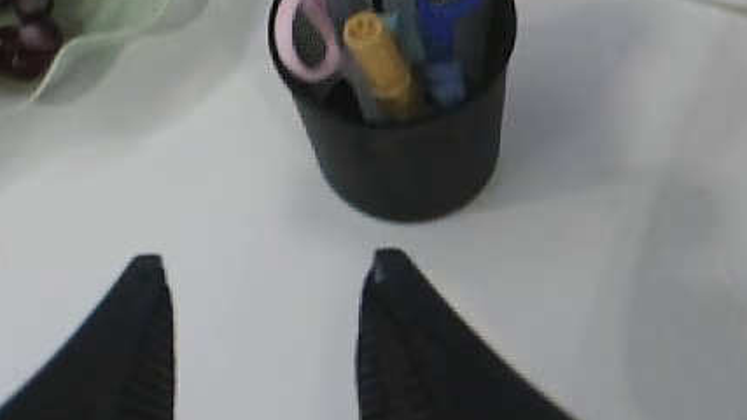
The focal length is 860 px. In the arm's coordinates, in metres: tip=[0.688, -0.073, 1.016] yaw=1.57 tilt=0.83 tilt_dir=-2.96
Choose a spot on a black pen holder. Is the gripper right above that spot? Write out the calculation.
Black pen holder: at (404, 130)
Going straight down, the gripper lands at: (369, 380)
Error right in the picture ≈ 0.021 m
Error up in the picture ≈ 0.068 m
Picture right, in the arm's axes = (cos(yaw), sin(yaw)) = (cos(1.57), sin(1.57)) = (0.001, 1.000)
Picture up, in the arm's axes = (-sin(yaw), cos(yaw)) = (-1.000, 0.001)
Move = error right * picture right + error up * picture up = 0.021 * (0.001, 1.000) + 0.068 * (-1.000, 0.001) = (-0.068, 0.021) m
Target = tip + move = (0.688, -0.073) + (-0.068, 0.021) = (0.620, -0.052) m
Distance to move = sqrt((-0.068)^2 + 0.021^2) = 0.071 m
Lined up (within 0.02 m)? 0.071 >= 0.02, so no
